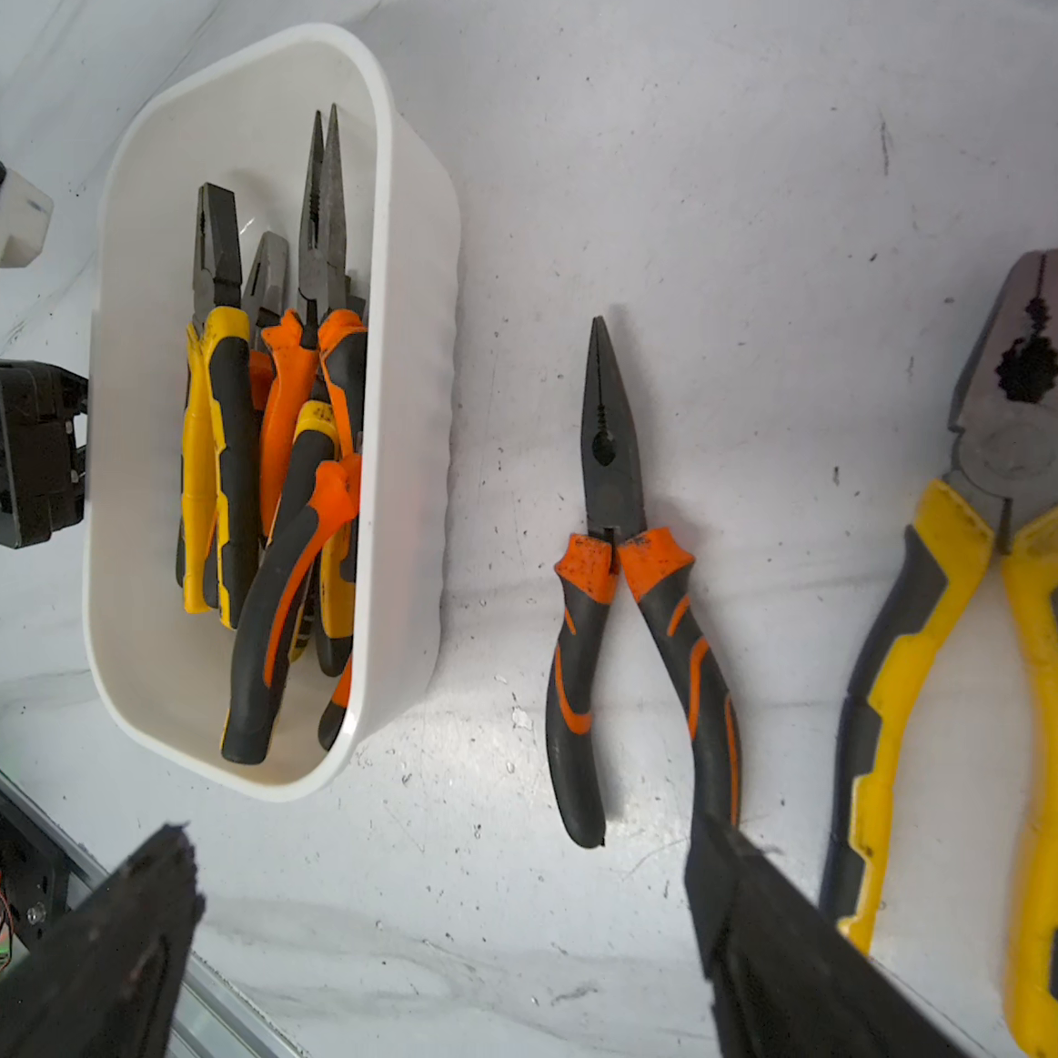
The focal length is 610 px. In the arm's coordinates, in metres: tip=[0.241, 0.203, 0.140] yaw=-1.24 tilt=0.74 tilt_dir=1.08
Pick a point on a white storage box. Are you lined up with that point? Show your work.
White storage box: at (225, 131)
Going straight down, the gripper lands at: (649, 697)
Gap right in the picture ≈ -0.158 m
Gap up in the picture ≈ 0.206 m
Picture right, in the arm's axes = (cos(yaw), sin(yaw)) = (cos(-1.24), sin(-1.24)) = (0.325, -0.946)
Picture up, in the arm's axes = (-sin(yaw), cos(yaw)) = (0.946, 0.325)
Move = gap right * picture right + gap up * picture up = -0.158 * (0.325, -0.946) + 0.206 * (0.946, 0.325) = (0.144, 0.216) m
Target = tip + move = (0.241, 0.203) + (0.144, 0.216) = (0.385, 0.419) m
Length of the move = sqrt(0.144^2 + 0.216^2) = 0.260 m
Lined up (within 0.02 m)? 0.260 >= 0.02, so no
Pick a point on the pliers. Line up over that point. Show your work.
Pliers: at (1012, 506)
Going straight down, the gripper lands at: (649, 697)
Gap right in the picture ≈ 0.088 m
Gap up in the picture ≈ 0.055 m
Picture right, in the arm's axes = (cos(yaw), sin(yaw)) = (cos(-1.24), sin(-1.24)) = (0.325, -0.946)
Picture up, in the arm's axes = (-sin(yaw), cos(yaw)) = (0.946, 0.325)
Move = gap right * picture right + gap up * picture up = 0.088 * (0.325, -0.946) + 0.055 * (0.946, 0.325) = (0.081, -0.065) m
Target = tip + move = (0.241, 0.203) + (0.081, -0.065) = (0.322, 0.138) m
Length of the move = sqrt(0.081^2 + (-0.065)^2) = 0.104 m
Already lined up (within 0.02 m)? 0.104 >= 0.02, so no
